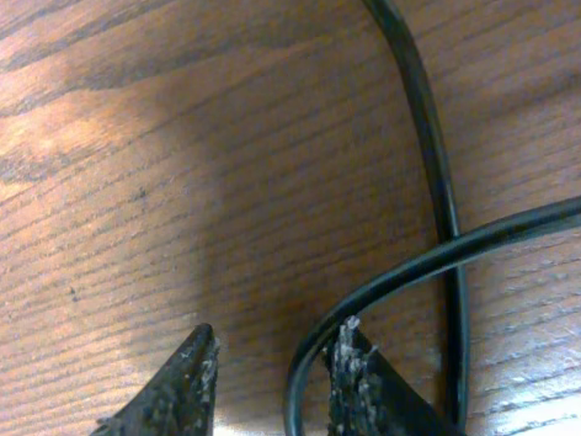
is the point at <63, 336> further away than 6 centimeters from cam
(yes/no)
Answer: yes
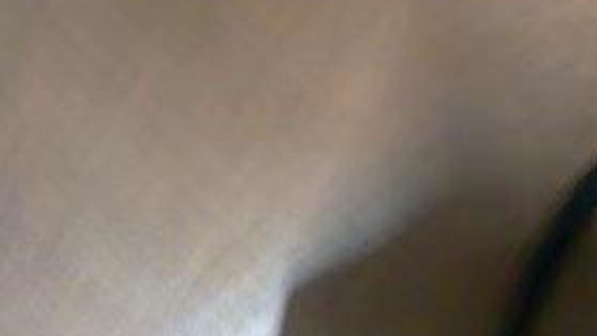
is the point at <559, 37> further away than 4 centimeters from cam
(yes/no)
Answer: yes
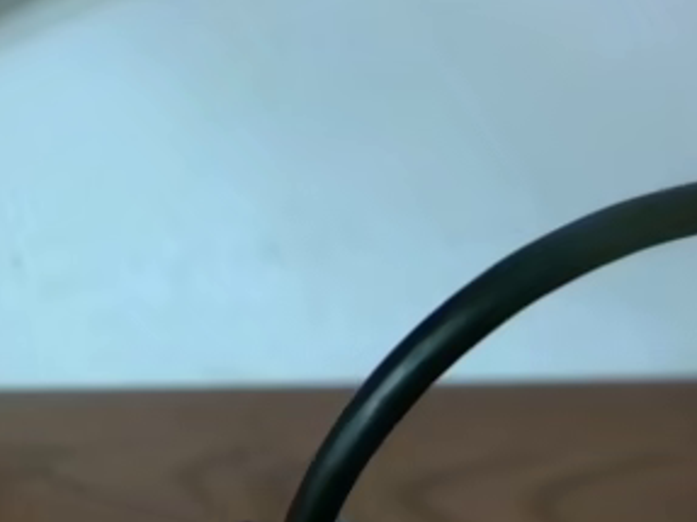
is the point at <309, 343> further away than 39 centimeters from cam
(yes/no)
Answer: yes
